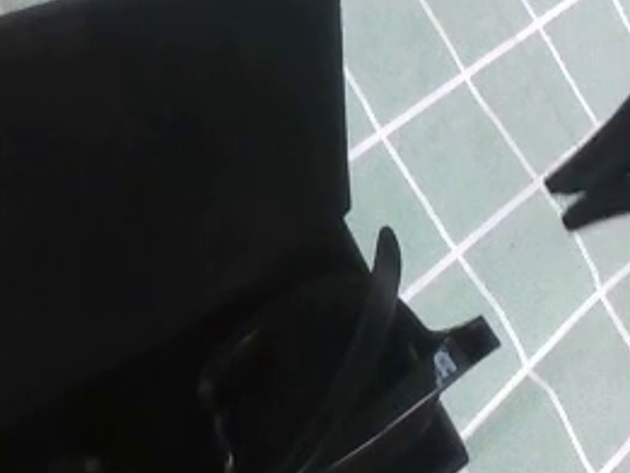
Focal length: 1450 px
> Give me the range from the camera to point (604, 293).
approximately 41.5 cm
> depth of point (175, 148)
approximately 26.5 cm
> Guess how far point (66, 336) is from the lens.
approximately 25.6 cm
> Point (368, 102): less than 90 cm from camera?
yes
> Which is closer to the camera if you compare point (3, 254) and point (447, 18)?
point (3, 254)
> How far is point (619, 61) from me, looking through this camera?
approximately 46.5 cm
